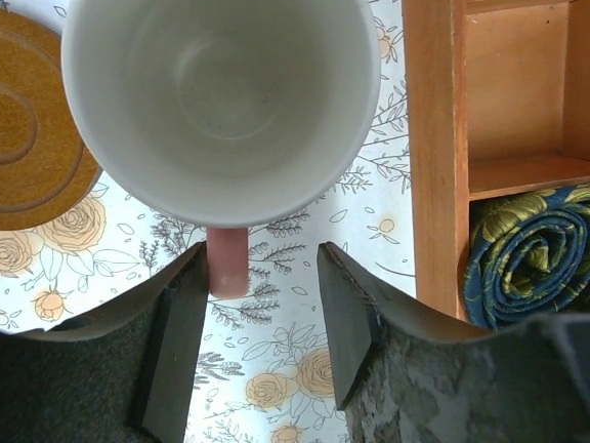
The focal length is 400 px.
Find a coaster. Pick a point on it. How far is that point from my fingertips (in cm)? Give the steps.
Where the fingertips would meet: pixel (263, 251), depth ≈ 14.9 cm
Coaster: pixel (14, 165), depth ≈ 20.2 cm
Ahead = object depth - fingertip depth = 20.2 - 14.9 = 5.3 cm
Right of the fingertips ≈ -12.7 cm
Down from the fingertips ≈ -3.7 cm
Straight-line distance = √(ahead² + right² + down²) = √(5.3² + (-12.7)² + (-3.7)²) = 14.3 cm
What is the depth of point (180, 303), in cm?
10.0
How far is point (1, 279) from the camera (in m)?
0.23
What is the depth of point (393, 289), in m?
0.10
